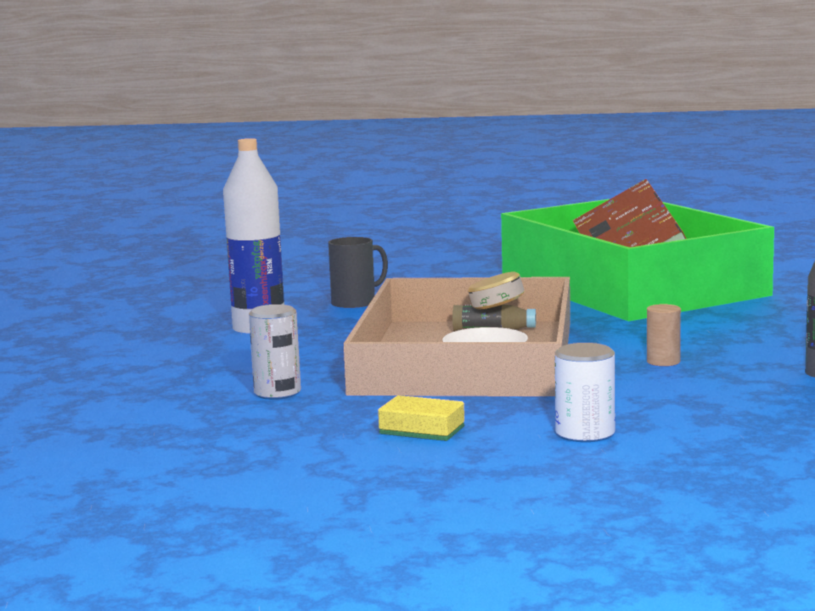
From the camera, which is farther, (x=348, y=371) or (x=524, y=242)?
(x=524, y=242)

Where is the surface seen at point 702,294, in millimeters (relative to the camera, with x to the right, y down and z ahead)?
(491, -19, 2409)

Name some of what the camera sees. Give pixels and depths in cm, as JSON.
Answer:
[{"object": "can", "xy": [274, 351], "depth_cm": 199.1}]

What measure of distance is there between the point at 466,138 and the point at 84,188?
129.4cm

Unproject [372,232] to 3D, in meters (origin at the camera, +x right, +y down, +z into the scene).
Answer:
(-0.077, -0.161, 3.167)

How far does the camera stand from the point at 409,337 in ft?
7.525

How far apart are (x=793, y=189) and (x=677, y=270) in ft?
4.046

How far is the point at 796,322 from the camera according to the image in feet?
7.569

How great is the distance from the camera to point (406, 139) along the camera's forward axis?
15.271 ft

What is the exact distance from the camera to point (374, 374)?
6.580ft

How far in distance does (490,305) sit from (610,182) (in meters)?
1.538

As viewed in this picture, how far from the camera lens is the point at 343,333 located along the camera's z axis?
2.341m

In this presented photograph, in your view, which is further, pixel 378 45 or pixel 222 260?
pixel 378 45

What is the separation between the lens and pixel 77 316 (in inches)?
99.38

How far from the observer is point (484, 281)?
7.512 ft

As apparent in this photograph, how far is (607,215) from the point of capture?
8.492 ft

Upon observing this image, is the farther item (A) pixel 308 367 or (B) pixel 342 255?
(B) pixel 342 255

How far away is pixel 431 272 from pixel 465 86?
2.540m
